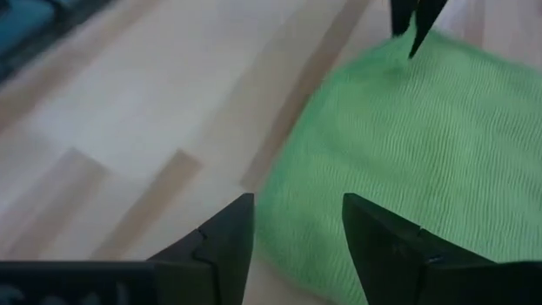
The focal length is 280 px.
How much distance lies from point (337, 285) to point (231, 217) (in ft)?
0.228

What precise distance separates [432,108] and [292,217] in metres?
0.114

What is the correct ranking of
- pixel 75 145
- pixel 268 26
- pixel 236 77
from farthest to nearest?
pixel 268 26
pixel 236 77
pixel 75 145

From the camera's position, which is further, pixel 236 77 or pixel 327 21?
pixel 327 21

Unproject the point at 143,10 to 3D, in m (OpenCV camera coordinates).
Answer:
(-0.082, -0.091, 0.181)

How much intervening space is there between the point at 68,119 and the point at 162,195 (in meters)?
0.064

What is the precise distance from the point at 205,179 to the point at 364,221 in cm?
7.9

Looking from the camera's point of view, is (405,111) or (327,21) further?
(327,21)

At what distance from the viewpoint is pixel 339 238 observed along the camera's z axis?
0.428 ft

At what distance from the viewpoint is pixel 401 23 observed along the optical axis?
164 millimetres

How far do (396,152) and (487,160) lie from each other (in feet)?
0.185

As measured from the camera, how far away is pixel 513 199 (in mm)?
152

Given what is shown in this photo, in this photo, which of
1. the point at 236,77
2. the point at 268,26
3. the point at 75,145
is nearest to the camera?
the point at 75,145

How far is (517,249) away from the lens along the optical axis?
0.139 meters

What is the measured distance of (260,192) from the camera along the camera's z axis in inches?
5.42

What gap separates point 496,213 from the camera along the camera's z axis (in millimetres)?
147

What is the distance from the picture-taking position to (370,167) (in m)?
0.150

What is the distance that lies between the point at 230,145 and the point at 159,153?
0.116ft

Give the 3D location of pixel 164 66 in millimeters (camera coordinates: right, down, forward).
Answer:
(-61, -50, 164)

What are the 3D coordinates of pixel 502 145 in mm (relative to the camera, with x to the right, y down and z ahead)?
(139, -4, 168)

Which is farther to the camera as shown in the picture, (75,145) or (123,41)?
(123,41)

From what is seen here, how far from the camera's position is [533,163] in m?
0.165

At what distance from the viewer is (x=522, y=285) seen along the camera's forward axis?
39 millimetres
